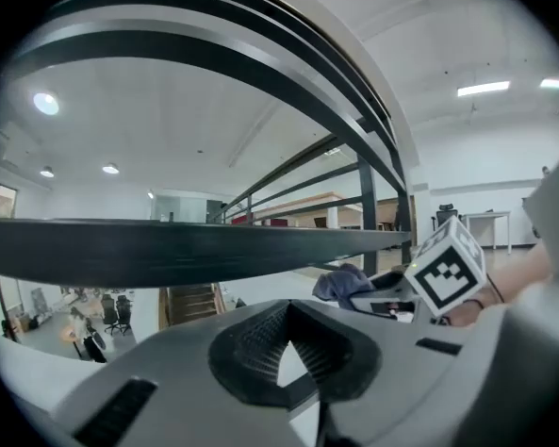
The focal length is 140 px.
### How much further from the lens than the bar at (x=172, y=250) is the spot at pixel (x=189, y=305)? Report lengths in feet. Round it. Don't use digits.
Ten feet.

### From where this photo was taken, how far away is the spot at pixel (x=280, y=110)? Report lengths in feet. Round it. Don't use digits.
Ten feet.

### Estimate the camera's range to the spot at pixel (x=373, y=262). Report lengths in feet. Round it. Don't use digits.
Two feet.

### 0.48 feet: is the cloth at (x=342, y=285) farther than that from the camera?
Yes.

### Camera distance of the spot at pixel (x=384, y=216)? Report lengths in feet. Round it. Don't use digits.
Twelve feet.

